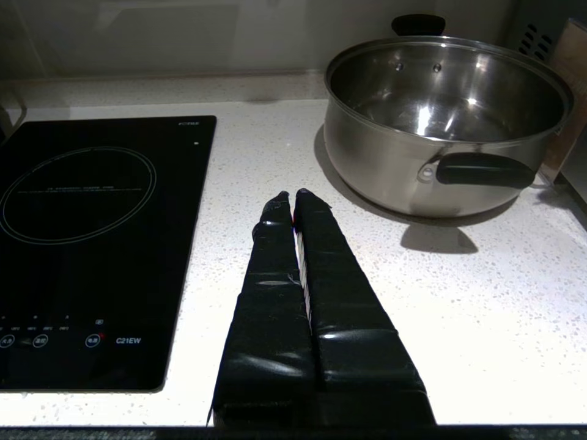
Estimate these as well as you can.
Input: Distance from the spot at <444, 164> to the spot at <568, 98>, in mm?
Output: Roughly 165 millimetres.
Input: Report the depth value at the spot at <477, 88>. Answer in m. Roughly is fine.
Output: About 0.44 metres.
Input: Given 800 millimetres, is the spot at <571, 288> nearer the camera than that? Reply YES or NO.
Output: YES
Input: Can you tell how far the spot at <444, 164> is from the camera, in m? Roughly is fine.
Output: Somewhere near 0.27 metres.
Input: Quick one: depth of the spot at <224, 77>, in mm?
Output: 578 millimetres or so.
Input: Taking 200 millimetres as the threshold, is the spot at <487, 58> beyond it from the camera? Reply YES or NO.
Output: YES
